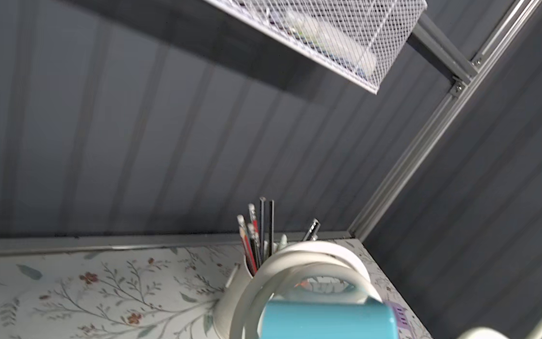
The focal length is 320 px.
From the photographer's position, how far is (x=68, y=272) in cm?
43.1

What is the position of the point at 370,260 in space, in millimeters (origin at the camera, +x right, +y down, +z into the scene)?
(253, 215, 772)

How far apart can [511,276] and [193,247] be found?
0.61 m

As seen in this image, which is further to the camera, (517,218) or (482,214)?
(482,214)

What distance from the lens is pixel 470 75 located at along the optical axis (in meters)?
0.66

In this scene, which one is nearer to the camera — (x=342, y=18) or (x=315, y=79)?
(x=342, y=18)

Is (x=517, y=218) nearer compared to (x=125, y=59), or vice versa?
(x=125, y=59)

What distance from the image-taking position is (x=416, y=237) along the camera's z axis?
740mm

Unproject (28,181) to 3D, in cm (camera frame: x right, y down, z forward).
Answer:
(-27.8, 1.8, 43.4)

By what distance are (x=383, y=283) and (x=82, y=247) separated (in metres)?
0.59

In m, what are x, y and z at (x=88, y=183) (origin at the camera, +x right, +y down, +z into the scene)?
(-0.230, 0.020, 0.465)

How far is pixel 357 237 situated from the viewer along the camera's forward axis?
0.84 meters

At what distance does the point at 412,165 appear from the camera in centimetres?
75.2

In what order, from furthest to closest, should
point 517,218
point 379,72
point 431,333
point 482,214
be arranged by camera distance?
point 431,333 → point 482,214 → point 517,218 → point 379,72

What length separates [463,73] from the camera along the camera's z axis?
2.091ft

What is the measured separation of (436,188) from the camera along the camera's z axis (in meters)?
0.71

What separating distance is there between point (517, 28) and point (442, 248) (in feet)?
1.49

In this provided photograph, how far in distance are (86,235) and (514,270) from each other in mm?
757

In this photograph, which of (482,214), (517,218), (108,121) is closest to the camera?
(108,121)

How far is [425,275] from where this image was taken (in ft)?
2.32

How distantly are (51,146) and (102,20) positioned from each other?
0.15 meters

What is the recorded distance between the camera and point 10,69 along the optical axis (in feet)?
1.20

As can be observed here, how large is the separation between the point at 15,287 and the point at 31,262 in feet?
0.12
